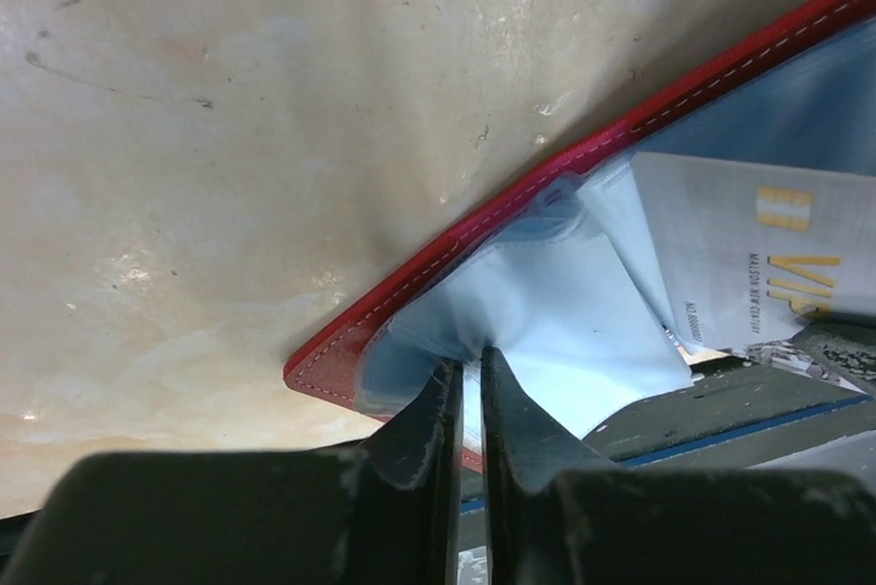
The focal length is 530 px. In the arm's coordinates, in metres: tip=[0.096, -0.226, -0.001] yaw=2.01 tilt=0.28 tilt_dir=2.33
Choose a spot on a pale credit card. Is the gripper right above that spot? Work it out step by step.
Pale credit card: pixel (791, 247)
Where the gripper would land: (471, 361)
Offset right in the picture ≈ 0.058 m
Offset up in the picture ≈ 0.052 m
Picture right, in the arm's axes = (cos(yaw), sin(yaw)) = (cos(2.01), sin(2.01)) = (-0.425, 0.905)
Picture up, in the arm's axes = (-sin(yaw), cos(yaw)) = (-0.905, -0.425)
Move = offset right × picture right + offset up × picture up = 0.058 × (-0.425, 0.905) + 0.052 × (-0.905, -0.425) = (-0.072, 0.030) m
Target = tip + move = (0.096, -0.226) + (-0.072, 0.030) = (0.024, -0.196) m
Distance to move = √((-0.072)² + 0.030²) = 0.078 m
Lined up (within 0.02 m)? 0.078 ≥ 0.02, so no
